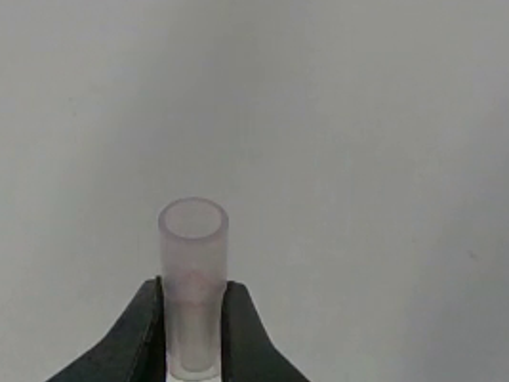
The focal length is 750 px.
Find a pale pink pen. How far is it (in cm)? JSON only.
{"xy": [191, 247], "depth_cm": 13.4}
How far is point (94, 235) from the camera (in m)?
0.49
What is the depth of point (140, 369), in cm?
10.0
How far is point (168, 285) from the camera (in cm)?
14.1
